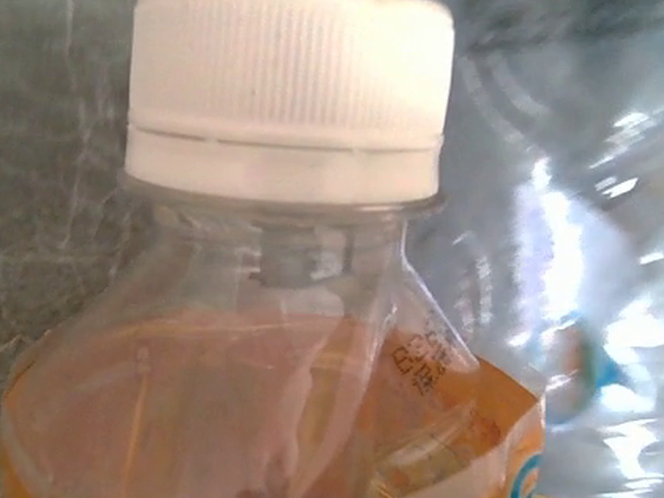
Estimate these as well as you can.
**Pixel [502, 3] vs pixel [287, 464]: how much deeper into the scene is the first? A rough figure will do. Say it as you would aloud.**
seven centimetres

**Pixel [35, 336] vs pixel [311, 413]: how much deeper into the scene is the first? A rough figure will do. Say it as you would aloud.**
three centimetres

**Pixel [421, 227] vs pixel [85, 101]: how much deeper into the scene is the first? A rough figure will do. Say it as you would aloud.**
three centimetres

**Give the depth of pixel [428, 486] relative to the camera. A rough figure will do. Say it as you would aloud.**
six centimetres

